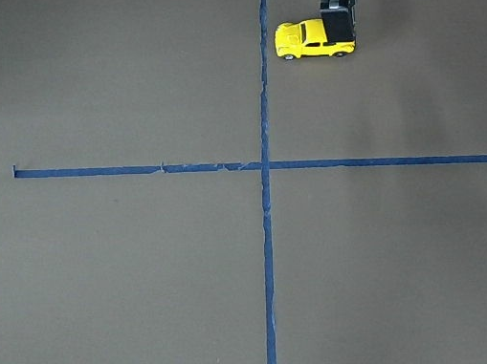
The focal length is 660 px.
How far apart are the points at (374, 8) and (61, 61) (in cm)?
43.4
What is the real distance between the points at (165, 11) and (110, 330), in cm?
41.7
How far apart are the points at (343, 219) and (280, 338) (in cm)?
15.6
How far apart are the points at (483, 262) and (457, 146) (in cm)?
14.6
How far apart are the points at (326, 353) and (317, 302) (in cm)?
5.7
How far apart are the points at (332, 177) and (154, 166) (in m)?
0.224
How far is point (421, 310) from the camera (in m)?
0.769
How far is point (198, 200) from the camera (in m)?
0.812
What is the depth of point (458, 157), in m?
0.849
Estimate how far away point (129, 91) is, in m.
0.866
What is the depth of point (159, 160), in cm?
83.0
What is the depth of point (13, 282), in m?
0.764
